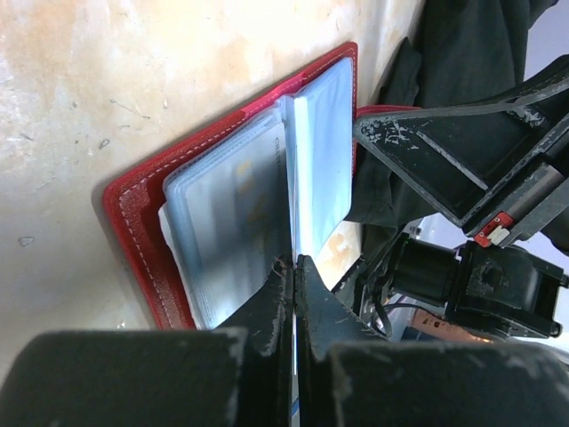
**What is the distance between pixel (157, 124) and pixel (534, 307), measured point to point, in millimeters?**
352 millimeters.

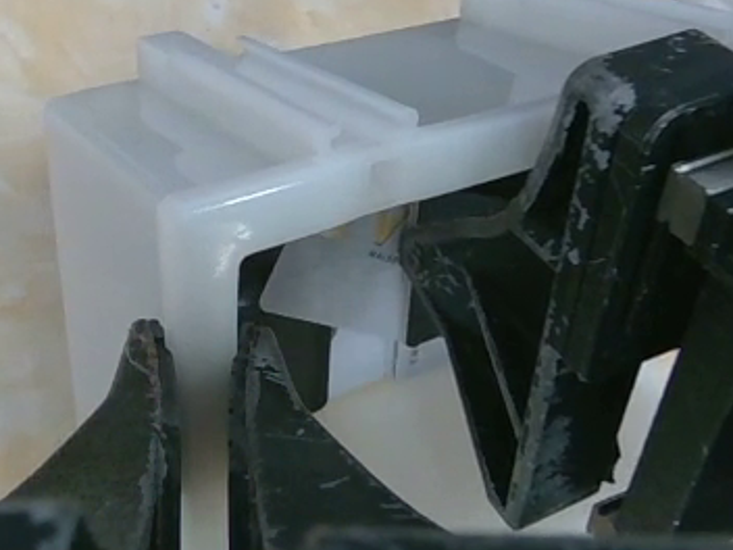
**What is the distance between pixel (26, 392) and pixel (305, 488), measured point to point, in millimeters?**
164 millimeters.

